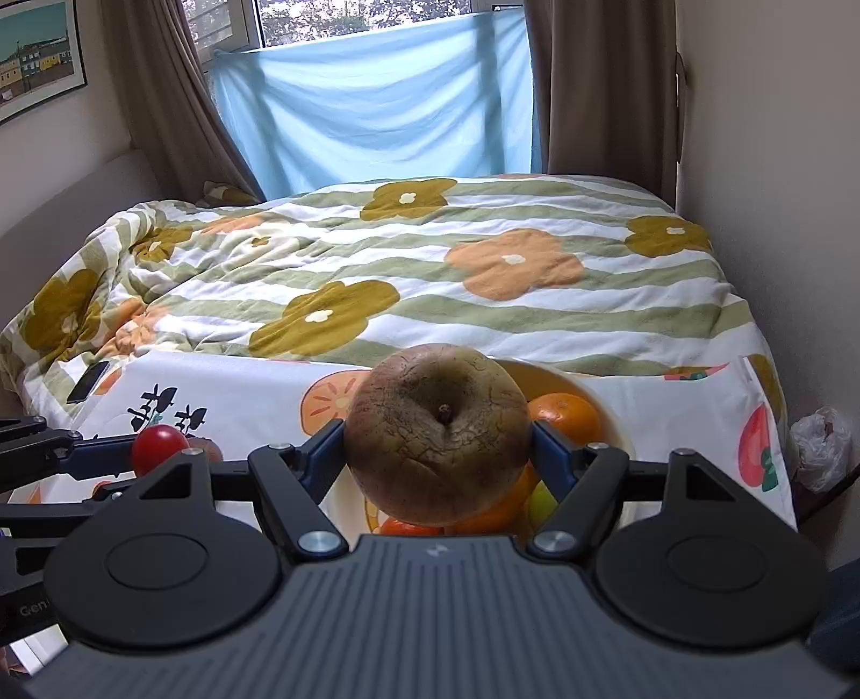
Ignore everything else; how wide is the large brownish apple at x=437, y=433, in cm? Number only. 5.7
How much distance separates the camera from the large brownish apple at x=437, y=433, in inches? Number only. 4.5
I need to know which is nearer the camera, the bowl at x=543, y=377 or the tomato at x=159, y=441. tomato
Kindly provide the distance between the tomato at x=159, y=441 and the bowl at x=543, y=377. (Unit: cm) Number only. 25.3
